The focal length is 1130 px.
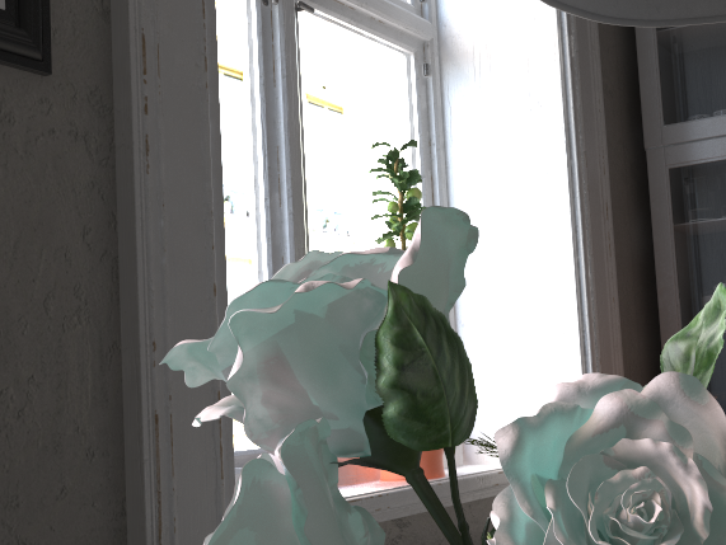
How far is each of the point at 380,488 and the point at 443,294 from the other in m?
2.11

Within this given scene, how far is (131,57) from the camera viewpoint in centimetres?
162

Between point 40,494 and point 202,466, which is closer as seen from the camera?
point 40,494

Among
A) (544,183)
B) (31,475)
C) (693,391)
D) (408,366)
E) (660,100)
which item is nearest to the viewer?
(693,391)

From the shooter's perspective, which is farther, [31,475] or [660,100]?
[660,100]

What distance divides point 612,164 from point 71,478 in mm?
2097

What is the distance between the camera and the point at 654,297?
3368mm

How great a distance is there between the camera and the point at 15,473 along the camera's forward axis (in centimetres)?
143

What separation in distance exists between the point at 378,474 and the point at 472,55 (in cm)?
119

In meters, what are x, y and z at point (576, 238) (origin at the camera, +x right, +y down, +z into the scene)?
(0.56, -0.09, 2.91)

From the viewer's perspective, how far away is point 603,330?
2934mm

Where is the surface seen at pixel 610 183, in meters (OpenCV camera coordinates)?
(0.71, -0.26, 3.17)

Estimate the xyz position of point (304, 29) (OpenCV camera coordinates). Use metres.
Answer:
(-0.44, -1.88, 8.85)

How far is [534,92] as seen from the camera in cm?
299

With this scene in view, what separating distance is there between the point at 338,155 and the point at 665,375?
885 cm

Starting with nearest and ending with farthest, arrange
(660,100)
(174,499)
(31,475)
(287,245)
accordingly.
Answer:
(31,475)
(174,499)
(287,245)
(660,100)

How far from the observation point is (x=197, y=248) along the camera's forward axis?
1.69 meters

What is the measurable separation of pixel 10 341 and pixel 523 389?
1.74 meters

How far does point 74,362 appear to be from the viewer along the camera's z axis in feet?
4.99

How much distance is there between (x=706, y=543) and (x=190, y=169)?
1.51 meters

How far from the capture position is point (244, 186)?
8053 mm

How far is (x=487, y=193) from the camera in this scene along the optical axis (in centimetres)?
305

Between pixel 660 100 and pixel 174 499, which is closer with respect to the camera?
pixel 174 499
